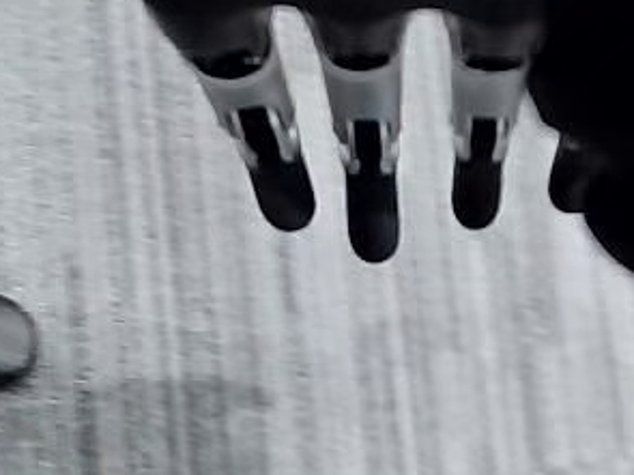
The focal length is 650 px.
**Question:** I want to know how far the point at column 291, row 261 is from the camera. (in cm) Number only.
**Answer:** 49.3

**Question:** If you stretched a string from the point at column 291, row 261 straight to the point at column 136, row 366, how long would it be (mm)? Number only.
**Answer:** 129

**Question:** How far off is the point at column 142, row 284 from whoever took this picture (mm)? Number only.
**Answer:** 458

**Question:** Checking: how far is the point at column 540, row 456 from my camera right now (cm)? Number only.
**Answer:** 50.4

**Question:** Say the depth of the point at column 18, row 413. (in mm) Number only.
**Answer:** 417

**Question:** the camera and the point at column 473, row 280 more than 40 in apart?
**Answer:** No

